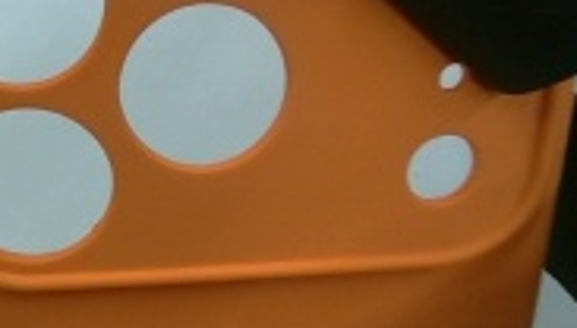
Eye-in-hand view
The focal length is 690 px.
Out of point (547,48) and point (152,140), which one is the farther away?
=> That's point (152,140).
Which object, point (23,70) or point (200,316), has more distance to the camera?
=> The more distant is point (23,70).
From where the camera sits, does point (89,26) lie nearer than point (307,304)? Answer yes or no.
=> No
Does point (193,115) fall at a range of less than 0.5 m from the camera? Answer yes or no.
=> Yes
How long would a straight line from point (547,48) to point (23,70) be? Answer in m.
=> About 0.218 m apart.
